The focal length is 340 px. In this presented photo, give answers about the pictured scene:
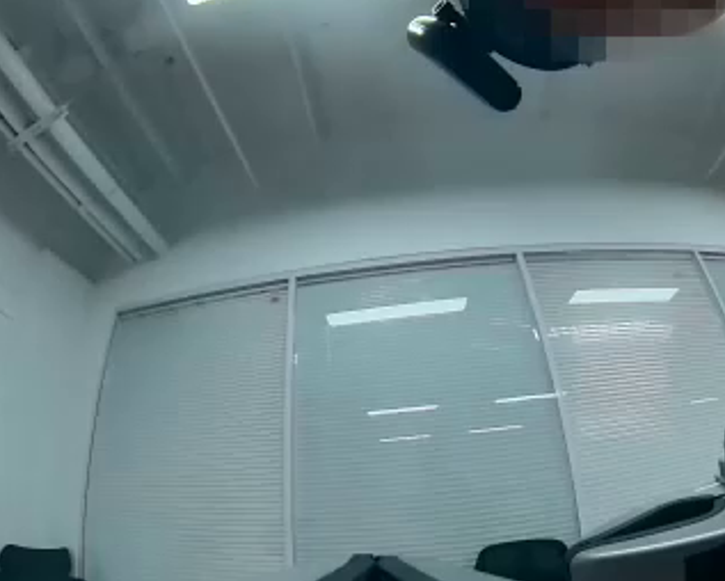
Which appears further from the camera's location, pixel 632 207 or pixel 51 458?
pixel 632 207

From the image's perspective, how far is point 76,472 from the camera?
1262mm

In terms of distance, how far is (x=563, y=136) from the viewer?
2.154 m

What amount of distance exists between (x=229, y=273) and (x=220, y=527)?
125.1 centimetres

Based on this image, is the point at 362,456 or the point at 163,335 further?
the point at 163,335

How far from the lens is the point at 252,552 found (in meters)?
1.016

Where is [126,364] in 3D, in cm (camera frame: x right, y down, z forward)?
(-125.2, 32.9, 160.0)

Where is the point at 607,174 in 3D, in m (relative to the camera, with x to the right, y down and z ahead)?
(1.469, -0.788, 1.917)

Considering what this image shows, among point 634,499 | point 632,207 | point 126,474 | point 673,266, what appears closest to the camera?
point 634,499

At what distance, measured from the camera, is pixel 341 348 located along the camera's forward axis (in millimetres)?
1468

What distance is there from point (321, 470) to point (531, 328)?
1.067 metres

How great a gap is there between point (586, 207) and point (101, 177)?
8.153ft

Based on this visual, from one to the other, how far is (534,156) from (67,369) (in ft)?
9.834

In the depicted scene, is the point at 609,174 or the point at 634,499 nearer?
the point at 634,499

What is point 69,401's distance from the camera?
1505 millimetres

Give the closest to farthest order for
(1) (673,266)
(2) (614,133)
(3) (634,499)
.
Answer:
1. (3) (634,499)
2. (1) (673,266)
3. (2) (614,133)

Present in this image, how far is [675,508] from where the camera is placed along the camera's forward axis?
5.36 inches

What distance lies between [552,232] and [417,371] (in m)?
1.037

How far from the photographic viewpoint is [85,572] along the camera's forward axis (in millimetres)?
983

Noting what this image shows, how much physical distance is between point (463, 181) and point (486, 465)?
59.68 inches

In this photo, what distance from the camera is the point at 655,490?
0.935m

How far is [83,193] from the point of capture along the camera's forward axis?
1.548 m

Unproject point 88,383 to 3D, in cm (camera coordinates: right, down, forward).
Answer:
(-150.7, 41.5, 155.3)
